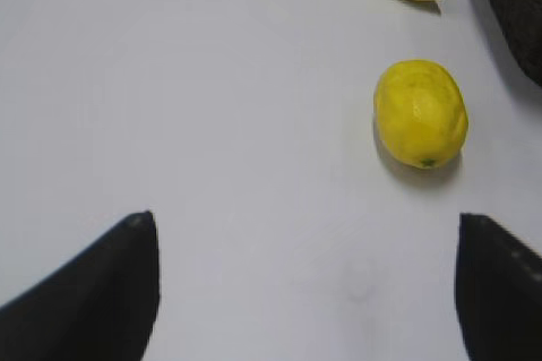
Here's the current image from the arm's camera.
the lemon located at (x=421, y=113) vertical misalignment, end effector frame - 0.054 m down
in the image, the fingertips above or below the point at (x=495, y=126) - below
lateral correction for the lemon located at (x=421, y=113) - 0.073 m to the right
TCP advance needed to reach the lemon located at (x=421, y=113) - 0.212 m
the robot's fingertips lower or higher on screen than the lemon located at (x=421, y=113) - lower
